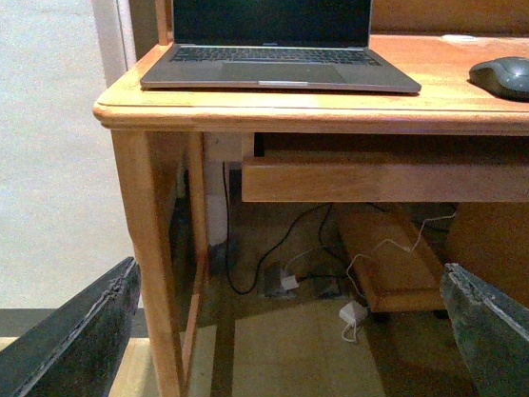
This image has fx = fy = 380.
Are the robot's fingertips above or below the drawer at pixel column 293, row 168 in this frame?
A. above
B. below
B. below

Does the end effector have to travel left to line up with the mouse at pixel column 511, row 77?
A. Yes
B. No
B. No

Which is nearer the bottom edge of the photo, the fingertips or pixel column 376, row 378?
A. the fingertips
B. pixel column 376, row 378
B. pixel column 376, row 378

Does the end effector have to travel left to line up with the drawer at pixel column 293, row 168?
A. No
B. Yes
A. No

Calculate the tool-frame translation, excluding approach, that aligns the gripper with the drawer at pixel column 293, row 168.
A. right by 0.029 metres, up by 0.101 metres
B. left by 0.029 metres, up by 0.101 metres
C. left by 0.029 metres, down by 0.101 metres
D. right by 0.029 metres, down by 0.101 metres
D. right by 0.029 metres, down by 0.101 metres

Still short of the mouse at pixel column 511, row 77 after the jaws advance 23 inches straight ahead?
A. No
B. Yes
A. No

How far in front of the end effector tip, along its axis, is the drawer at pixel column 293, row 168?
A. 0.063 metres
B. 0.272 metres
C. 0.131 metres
B. 0.272 metres

